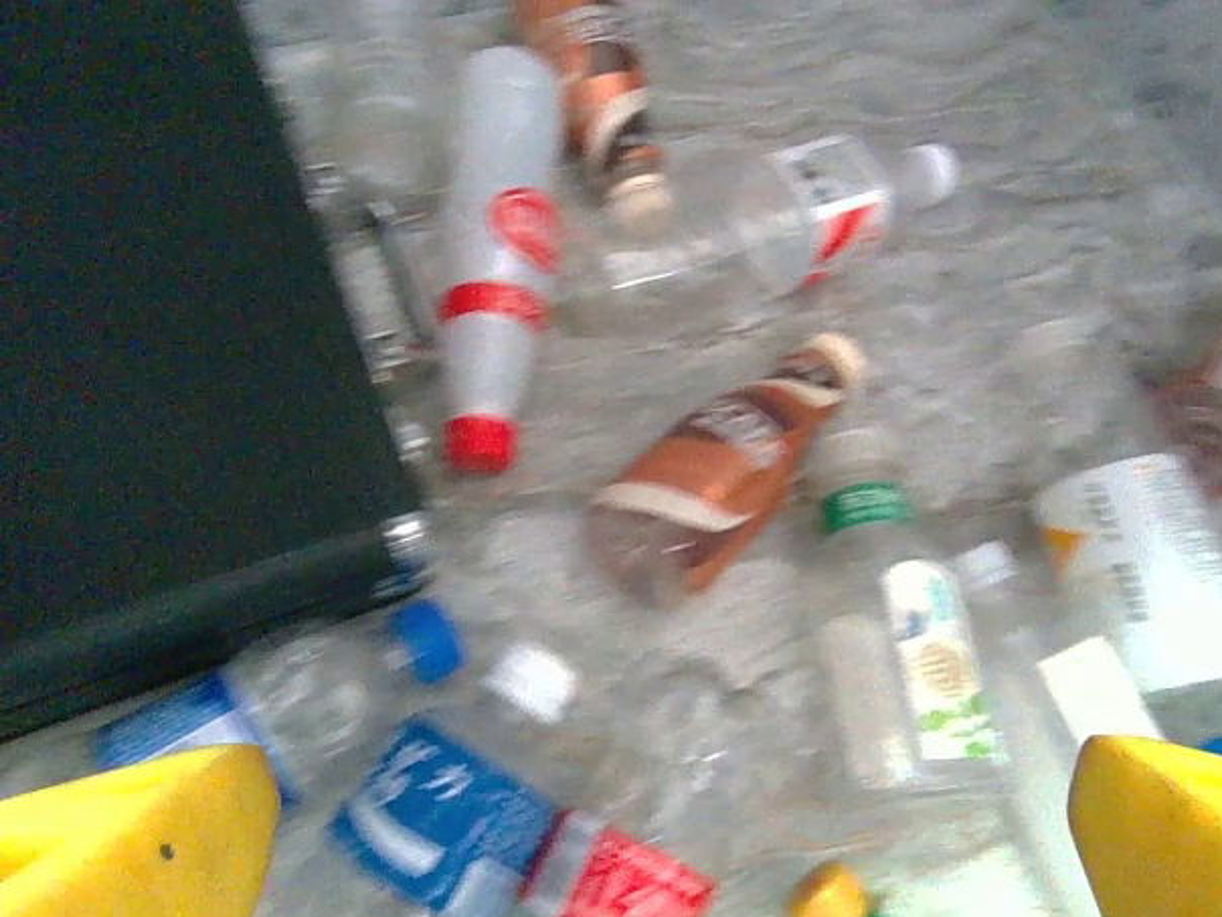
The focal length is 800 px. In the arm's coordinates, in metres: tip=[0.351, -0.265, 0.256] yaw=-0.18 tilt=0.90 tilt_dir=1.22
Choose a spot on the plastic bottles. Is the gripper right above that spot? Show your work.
Plastic bottles: at (709, 476)
Going straight down, the gripper lands at: (548, 833)
Error right in the image ≈ 0.052 m
Error up in the image ≈ 0.127 m
Image right, in the arm's axes = (cos(yaw), sin(yaw)) = (cos(-0.18), sin(-0.18)) = (0.984, -0.179)
Image up, in the arm's axes = (-sin(yaw), cos(yaw)) = (0.179, 0.984)
Move = error right * image right + error up * image up = 0.052 * (0.984, -0.179) + 0.127 * (0.179, 0.984) = (0.074, 0.116) m
Goal = tip + move = (0.351, -0.265) + (0.074, 0.116) = (0.425, -0.149) m
Distance to move = sqrt(0.074^2 + 0.116^2) = 0.138 m
Lined up (within 0.02 m)? 0.138 >= 0.02, so no
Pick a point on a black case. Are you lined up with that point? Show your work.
Black case: at (162, 302)
Going straight down, the gripper lands at: (548, 833)
Error right in the image ≈ -0.153 m
Error up in the image ≈ 0.173 m
Image right, in the arm's axes = (cos(yaw), sin(yaw)) = (cos(-0.18), sin(-0.18)) = (0.984, -0.179)
Image up, in the arm's axes = (-sin(yaw), cos(yaw)) = (0.179, 0.984)
Move = error right * image right + error up * image up = -0.153 * (0.984, -0.179) + 0.173 * (0.179, 0.984) = (-0.120, 0.198) m
Goal = tip + move = (0.351, -0.265) + (-0.120, 0.198) = (0.231, -0.067) m
Distance to move = sqrt((-0.120)^2 + 0.198^2) = 0.232 m
Lined up (within 0.02 m)? 0.232 >= 0.02, so no
